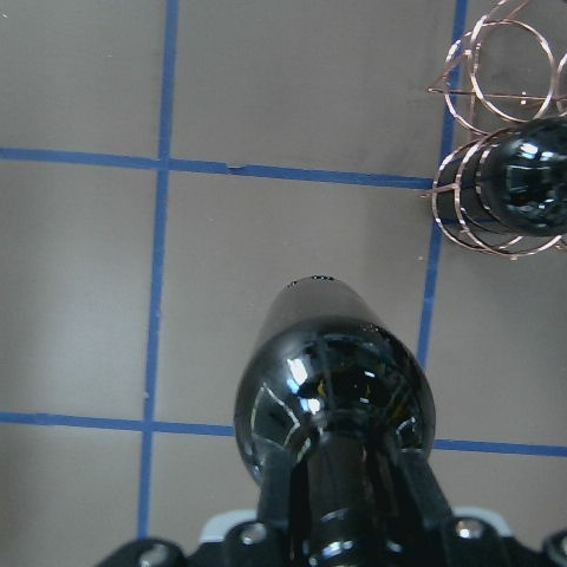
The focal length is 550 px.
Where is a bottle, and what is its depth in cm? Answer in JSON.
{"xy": [541, 176], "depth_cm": 30.2}
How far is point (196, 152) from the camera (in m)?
0.470
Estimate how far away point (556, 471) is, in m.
0.518
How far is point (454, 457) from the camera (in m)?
0.513
